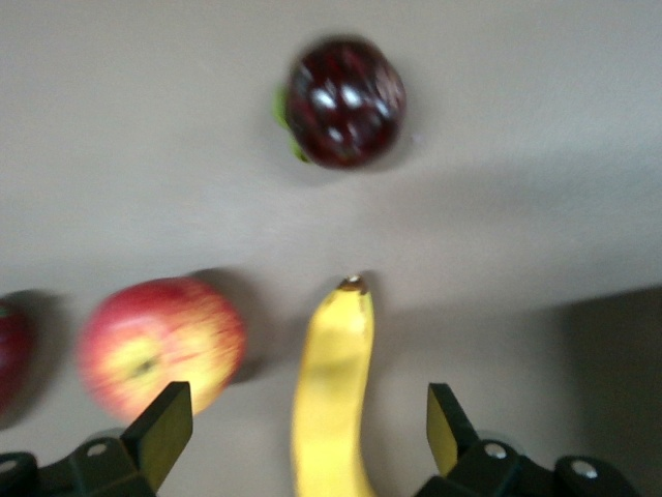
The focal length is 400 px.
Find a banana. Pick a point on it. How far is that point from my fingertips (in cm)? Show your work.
Where the fingertips would meet: pixel (309, 404), depth ≈ 16.4 cm
Banana: pixel (327, 461), depth ≈ 20.4 cm
Ahead = object depth − fingertip depth = 20.4 − 16.4 = 4.0 cm
Right of the fingertips ≈ 0.7 cm
Down from the fingertips ≈ 4.4 cm
Straight-line distance = √(ahead² + right² + down²) = √(4.0² + 0.7² + 4.4²) = 6.0 cm
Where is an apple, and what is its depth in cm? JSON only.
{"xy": [159, 331], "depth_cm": 18.2}
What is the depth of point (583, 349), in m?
0.22
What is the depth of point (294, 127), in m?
0.19
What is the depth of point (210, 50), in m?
0.23
